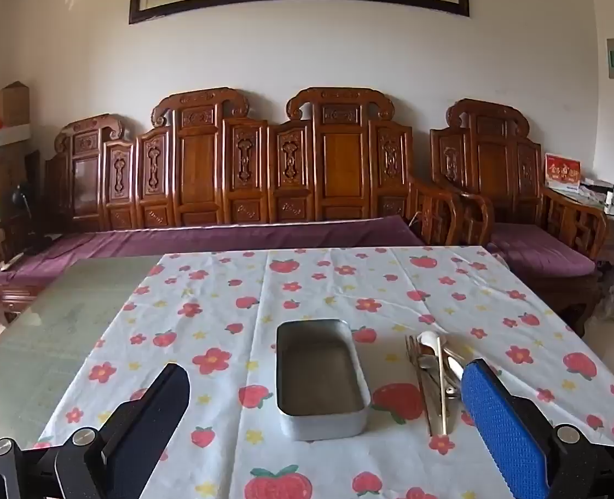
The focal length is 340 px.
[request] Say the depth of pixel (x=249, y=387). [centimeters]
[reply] Somewhere near 48.9 centimeters.
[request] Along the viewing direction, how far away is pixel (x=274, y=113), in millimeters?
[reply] I'd estimate 1569 millimeters.
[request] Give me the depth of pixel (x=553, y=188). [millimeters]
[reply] Somewhere near 1540 millimeters.
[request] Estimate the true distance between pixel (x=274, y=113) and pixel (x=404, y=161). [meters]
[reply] Best guess: 0.680 meters.
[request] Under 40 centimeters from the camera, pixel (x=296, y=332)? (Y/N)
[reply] N.
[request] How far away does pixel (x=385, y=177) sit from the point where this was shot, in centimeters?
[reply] Maybe 157.8 centimeters.
